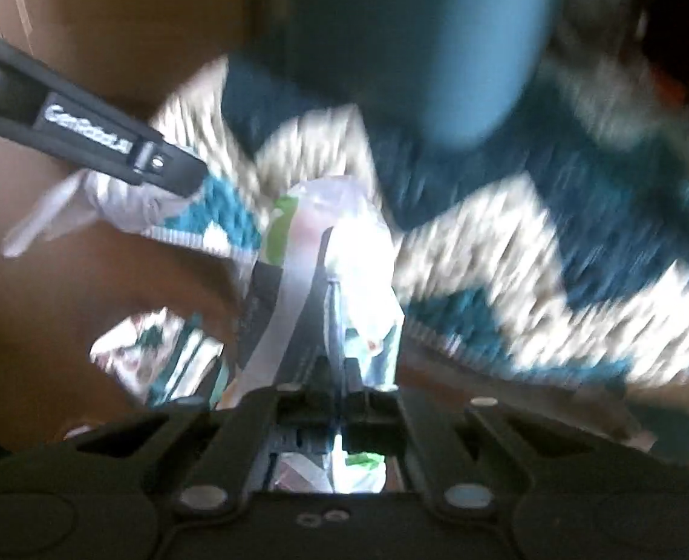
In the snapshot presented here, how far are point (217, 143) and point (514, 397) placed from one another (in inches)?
17.50

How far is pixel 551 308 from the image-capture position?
0.327 meters

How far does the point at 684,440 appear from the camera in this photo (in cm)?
35.0

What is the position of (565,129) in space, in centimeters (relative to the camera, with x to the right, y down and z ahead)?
(20.6, -13.8, 36.7)

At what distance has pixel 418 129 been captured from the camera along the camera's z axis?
1.060ft

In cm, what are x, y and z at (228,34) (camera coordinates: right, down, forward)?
(-22.7, -48.3, 77.3)

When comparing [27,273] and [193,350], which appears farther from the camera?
[27,273]

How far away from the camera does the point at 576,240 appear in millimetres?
295

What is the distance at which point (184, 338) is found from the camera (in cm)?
62.3

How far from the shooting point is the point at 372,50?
29.0cm

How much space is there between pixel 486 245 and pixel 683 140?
314 mm

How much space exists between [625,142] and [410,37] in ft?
0.846

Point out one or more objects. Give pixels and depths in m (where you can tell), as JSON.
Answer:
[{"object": "wrapper", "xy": [118, 205]}, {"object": "blanket", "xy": [560, 244], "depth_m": 0.296}]

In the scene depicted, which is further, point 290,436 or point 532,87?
point 532,87

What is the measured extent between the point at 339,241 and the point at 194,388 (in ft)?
1.684

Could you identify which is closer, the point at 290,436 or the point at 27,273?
the point at 290,436

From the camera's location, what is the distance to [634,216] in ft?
1.016

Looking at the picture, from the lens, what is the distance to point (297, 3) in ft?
1.004
